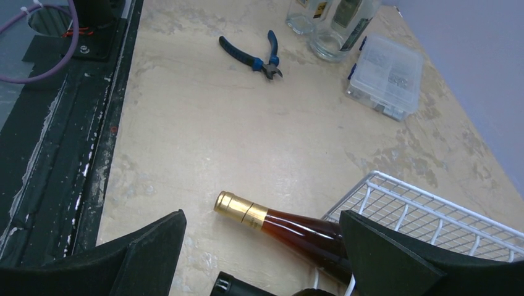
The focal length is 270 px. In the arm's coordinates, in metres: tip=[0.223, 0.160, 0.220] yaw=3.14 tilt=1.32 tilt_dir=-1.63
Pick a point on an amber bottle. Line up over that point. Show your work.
Amber bottle: at (311, 235)
Going straight down, the gripper lands at: (224, 277)
Gap right in the picture: about 0.091 m
Gap up in the picture: about 0.037 m
Picture right, in the arm's axes = (cos(yaw), sin(yaw)) = (cos(3.14), sin(3.14)) = (-1.000, 0.002)
Picture up, in the arm's axes = (-sin(yaw), cos(yaw)) = (-0.002, -1.000)
Move = gap right * picture right + gap up * picture up = 0.091 * (-1.000, 0.002) + 0.037 * (-0.002, -1.000) = (-0.091, -0.037) m
Target = tip + move = (0.223, 0.160) + (-0.091, -0.037) = (0.132, 0.123) m
Length of the move = sqrt((-0.091)^2 + (-0.037)^2) = 0.098 m
Lined up to begin with (within 0.02 m)? 0.098 >= 0.02, so no
